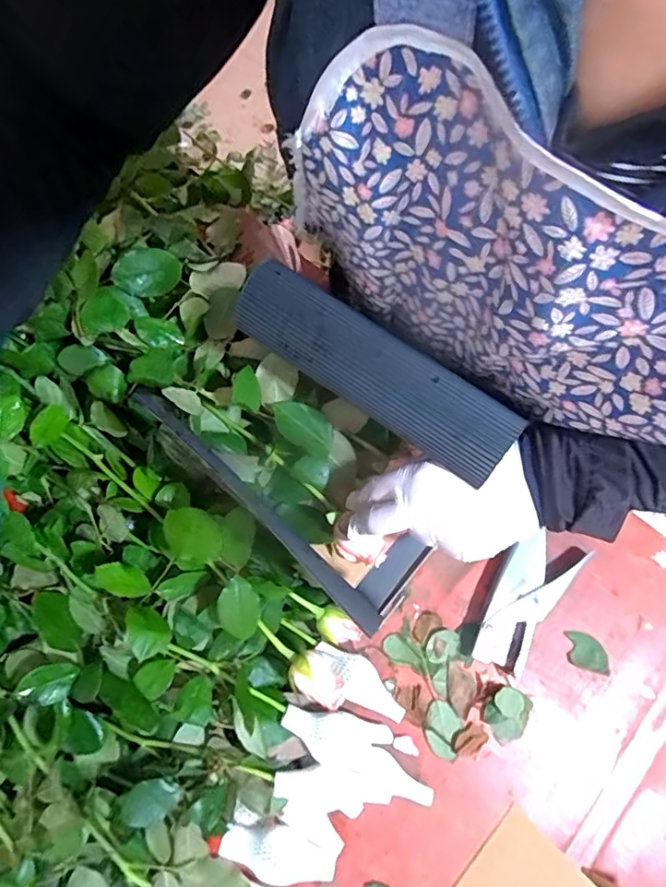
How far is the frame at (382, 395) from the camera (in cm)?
40.5
